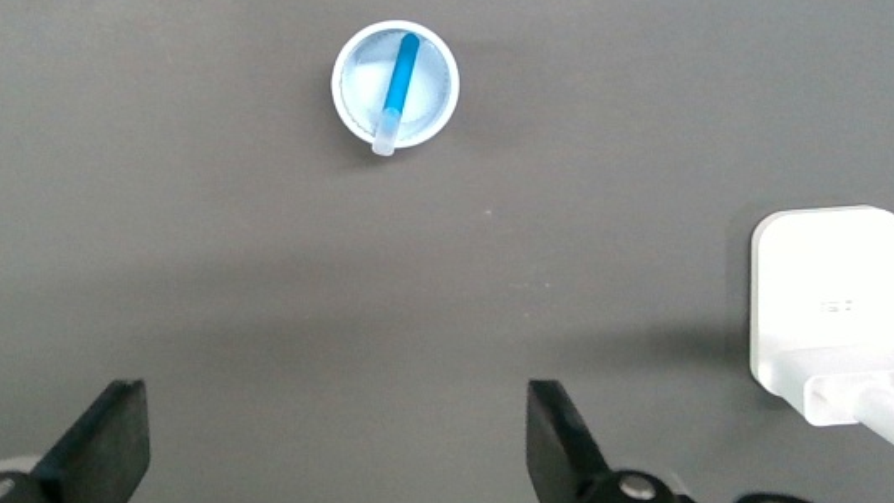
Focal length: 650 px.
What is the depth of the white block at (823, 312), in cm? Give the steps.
Real size ~ 17.8 cm
Edge pixels: (823, 208), (823, 426)
Size in the image = 426 - 208 = 218 px
Distance = focal length * real size / size in the image = 650 * 17.8 / 218 = 53.1 cm
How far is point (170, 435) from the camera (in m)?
0.643
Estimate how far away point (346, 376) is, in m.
0.618
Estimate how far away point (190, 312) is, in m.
0.616
